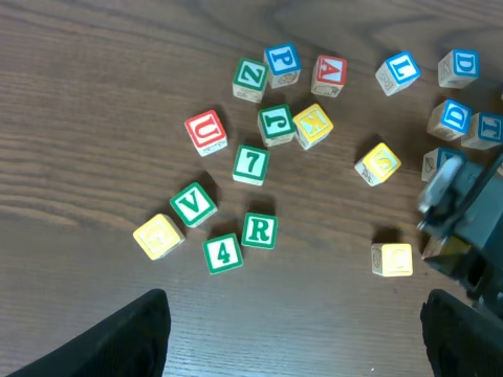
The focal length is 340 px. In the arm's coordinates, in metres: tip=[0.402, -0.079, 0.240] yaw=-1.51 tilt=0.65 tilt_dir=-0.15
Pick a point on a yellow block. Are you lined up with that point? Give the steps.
Yellow block: at (313, 124)
Going straight down, the gripper lands at: (253, 265)
Offset right in the image ≈ 0.053 m
Offset up in the image ≈ 0.136 m
Image right, in the arm's axes = (cos(yaw), sin(yaw)) = (cos(-1.51), sin(-1.51)) = (0.061, -0.998)
Image up, in the arm's axes = (-sin(yaw), cos(yaw)) = (0.998, 0.061)
Move = offset right × image right + offset up × image up = 0.053 × (0.061, -0.998) + 0.136 × (0.998, 0.061) = (0.139, -0.045) m
Goal = tip + move = (0.402, -0.079) + (0.139, -0.045) = (0.541, -0.124) m
Distance to move = √(0.139² + (-0.045)²) = 0.146 m
Lined up (within 0.02 m)? 0.146 ≥ 0.02, so no
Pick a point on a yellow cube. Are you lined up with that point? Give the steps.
Yellow cube: at (159, 237)
Going straight down, the gripper lands at: (253, 265)
Offset right in the image ≈ -0.083 m
Offset up in the image ≈ 0.025 m
Image right, in the arm's axes = (cos(yaw), sin(yaw)) = (cos(-1.51), sin(-1.51)) = (0.061, -0.998)
Image up, in the arm's axes = (-sin(yaw), cos(yaw)) = (0.998, 0.061)
Move = offset right × image right + offset up × image up = -0.083 × (0.061, -0.998) + 0.025 × (0.998, 0.061) = (0.020, 0.084) m
Goal = tip + move = (0.402, -0.079) + (0.020, 0.084) = (0.422, 0.005) m
Distance to move = √(0.020² + 0.084²) = 0.086 m
Lined up (within 0.02 m)? 0.086 ≥ 0.02, so no
